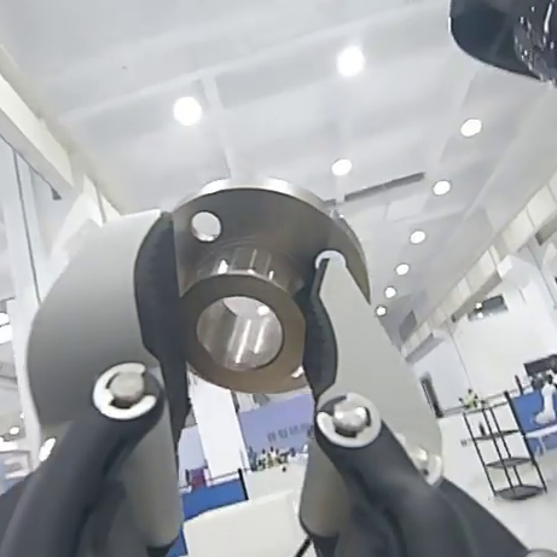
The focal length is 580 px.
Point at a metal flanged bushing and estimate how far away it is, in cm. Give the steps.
Pixel: (248, 243)
Opposite edges: (264, 181), (282, 391)
Span in pixels = sqrt((282 - 264)^2 + (391 - 181)^2) = 211 px
Real span: about 4.9 cm
Depth = focal length * real span / span in pixels = 580 * 4.9 / 211 = 13.5 cm
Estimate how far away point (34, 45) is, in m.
4.780
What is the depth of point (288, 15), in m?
5.065
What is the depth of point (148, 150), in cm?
632.2
